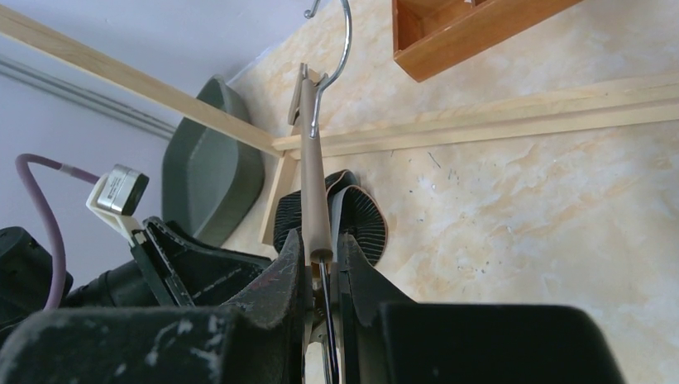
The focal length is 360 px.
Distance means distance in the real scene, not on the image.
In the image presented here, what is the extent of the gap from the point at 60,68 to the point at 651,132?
101.1 cm

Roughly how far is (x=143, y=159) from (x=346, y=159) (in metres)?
0.70

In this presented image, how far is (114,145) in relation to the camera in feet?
2.88

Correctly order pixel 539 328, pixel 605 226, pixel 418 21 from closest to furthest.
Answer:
pixel 539 328
pixel 605 226
pixel 418 21

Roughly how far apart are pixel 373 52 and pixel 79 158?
73.5cm

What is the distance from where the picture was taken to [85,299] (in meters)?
0.29

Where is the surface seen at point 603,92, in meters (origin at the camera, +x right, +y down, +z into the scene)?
(0.168, -0.064, 0.225)

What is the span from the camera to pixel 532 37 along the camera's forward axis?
32.2 centimetres

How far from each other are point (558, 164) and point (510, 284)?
3.90 inches

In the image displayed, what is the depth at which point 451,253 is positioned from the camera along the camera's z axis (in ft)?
1.02

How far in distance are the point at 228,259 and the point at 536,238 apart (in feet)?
0.82

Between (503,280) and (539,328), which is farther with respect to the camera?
(503,280)

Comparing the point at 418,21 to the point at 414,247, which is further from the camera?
the point at 418,21

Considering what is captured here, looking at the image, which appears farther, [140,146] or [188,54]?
[140,146]

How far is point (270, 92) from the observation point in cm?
66.0

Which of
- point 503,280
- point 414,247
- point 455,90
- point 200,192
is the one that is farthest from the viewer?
point 200,192

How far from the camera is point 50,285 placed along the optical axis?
276mm

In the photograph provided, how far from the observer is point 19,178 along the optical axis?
725 millimetres

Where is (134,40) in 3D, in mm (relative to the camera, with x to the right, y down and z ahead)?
(-411, -305, 710)

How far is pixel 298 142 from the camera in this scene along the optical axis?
0.46 m

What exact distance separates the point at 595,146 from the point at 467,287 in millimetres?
143

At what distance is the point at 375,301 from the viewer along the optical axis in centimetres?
8.0

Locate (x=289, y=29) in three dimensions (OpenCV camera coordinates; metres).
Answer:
(-0.094, -0.309, 0.674)
